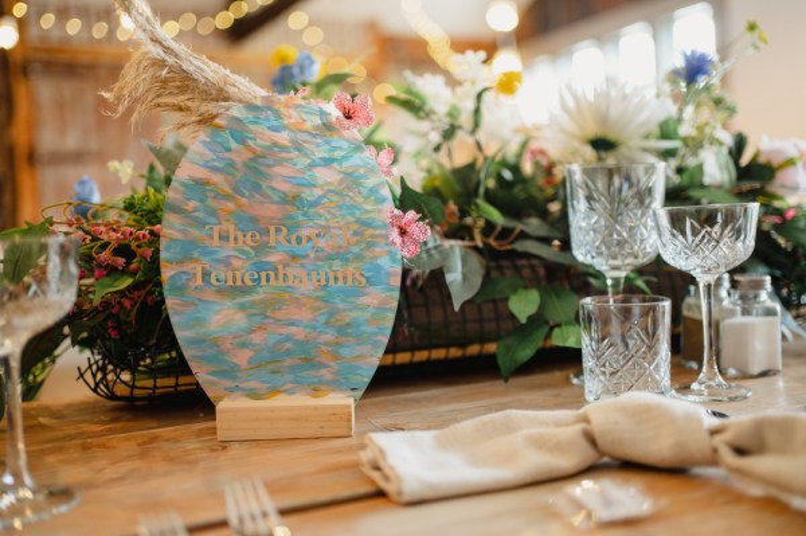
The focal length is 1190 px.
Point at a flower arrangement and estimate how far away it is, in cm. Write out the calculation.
Position in the image: (484, 202)
Opposite edges: (441, 75), (532, 355)
Size in pixels = sqrt((532 - 441)^2 + (355 - 75)^2) = 294 px
Real size ≈ 30.0 cm
Depth = focal length * real size / size in pixels = 1190 * 30.0 / 294 = 121.4 cm
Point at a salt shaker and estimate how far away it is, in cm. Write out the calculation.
Position in the image: (750, 329)
Opposite edges: (748, 375), (752, 274)
Size in pixels = sqrt((752 - 748)^2 + (375 - 274)^2) = 101 px
Real size ≈ 9.0 cm
Depth = focal length * real size / size in pixels = 1190 * 9.0 / 101 = 106.0 cm
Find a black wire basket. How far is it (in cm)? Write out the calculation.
Position in the image: (141, 371)
Opposite edges: (79, 368), (195, 378)
Size in pixels = sqrt((195 - 79)^2 + (378 - 368)^2) = 116 px
Real size ≈ 9.9 cm
Depth = focal length * real size / size in pixels = 1190 * 9.9 / 116 = 101.6 cm
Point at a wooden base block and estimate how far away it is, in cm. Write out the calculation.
Position in the image: (285, 418)
Opposite edges: (215, 419), (353, 415)
Size in pixels = sqrt((353 - 215)^2 + (419 - 415)^2) = 138 px
Real size ≈ 10.5 cm
Depth = focal length * real size / size in pixels = 1190 * 10.5 / 138 = 90.5 cm
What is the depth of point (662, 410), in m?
0.812
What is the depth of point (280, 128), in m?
0.923
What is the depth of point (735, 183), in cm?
122.8
